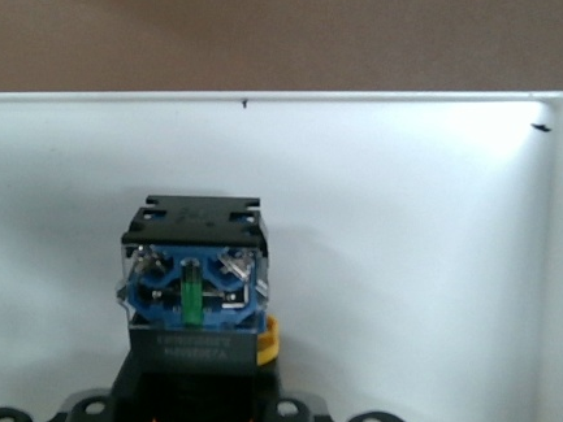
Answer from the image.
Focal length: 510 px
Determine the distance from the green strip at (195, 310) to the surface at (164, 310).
0.8 cm
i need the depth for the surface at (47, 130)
16.6 cm
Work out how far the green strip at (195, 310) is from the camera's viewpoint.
12.8 cm
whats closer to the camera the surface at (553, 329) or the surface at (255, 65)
the surface at (553, 329)
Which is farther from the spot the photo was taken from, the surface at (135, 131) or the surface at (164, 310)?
the surface at (135, 131)
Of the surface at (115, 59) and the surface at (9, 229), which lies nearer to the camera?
the surface at (9, 229)
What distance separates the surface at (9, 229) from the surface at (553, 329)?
19.0 cm
